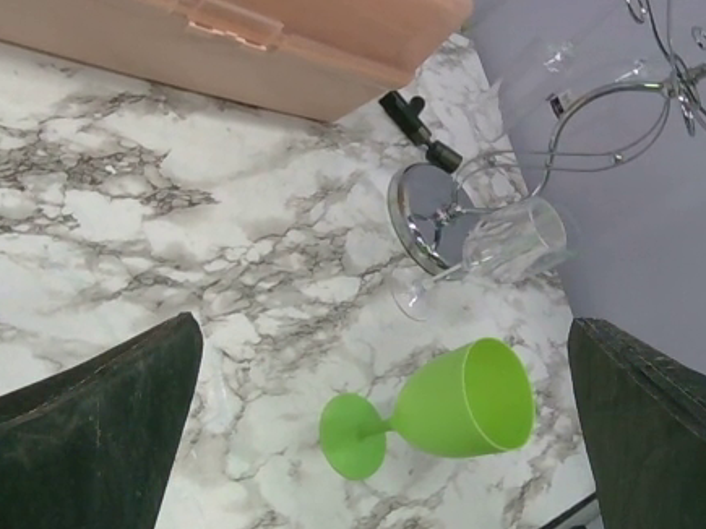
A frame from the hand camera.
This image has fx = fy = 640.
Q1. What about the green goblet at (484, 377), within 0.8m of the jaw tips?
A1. yes

